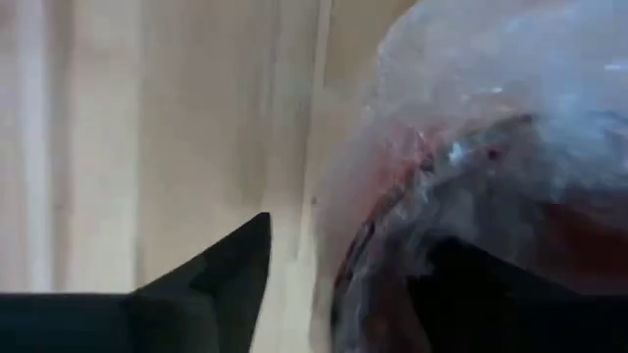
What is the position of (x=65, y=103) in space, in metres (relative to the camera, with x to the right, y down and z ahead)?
(-0.108, -0.032, 0.137)

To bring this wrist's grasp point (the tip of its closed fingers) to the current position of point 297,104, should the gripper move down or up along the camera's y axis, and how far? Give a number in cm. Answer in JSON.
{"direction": "up", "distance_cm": 5.1}

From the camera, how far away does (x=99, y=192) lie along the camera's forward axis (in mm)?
146

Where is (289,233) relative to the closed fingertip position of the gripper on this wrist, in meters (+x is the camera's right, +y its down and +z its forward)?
(-0.022, 0.009, 0.045)

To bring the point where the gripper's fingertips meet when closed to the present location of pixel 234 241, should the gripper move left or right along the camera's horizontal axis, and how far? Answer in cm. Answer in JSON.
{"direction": "left", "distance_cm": 3.1}

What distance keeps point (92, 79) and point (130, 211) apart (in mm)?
60

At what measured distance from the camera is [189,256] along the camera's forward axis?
6.10 inches

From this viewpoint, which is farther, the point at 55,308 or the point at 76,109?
the point at 76,109

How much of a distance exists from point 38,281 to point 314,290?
0.444 feet

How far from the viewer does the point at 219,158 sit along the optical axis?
0.146 meters

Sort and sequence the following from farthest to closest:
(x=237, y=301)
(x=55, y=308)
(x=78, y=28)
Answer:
(x=78, y=28) > (x=237, y=301) > (x=55, y=308)

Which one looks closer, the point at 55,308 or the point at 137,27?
the point at 55,308

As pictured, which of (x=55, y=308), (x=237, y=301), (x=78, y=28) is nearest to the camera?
(x=55, y=308)

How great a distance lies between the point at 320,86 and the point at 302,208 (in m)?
0.057

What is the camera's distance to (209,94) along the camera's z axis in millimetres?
140

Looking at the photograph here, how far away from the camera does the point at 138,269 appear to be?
0.509 feet

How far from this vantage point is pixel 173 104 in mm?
140

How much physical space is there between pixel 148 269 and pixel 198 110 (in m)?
0.082

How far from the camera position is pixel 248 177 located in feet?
0.486

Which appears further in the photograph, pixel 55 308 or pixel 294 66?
pixel 294 66

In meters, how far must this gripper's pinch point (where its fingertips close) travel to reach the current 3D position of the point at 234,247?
0.043

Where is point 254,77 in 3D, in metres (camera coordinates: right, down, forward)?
(-0.026, -0.044, 0.139)

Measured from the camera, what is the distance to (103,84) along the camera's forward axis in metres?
0.137

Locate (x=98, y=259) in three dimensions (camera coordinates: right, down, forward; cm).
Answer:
(-10.5, 4.0, 15.3)

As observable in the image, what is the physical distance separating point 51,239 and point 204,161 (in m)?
0.084

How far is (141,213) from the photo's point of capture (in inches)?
5.88

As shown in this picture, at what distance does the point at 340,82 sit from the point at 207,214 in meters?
0.086
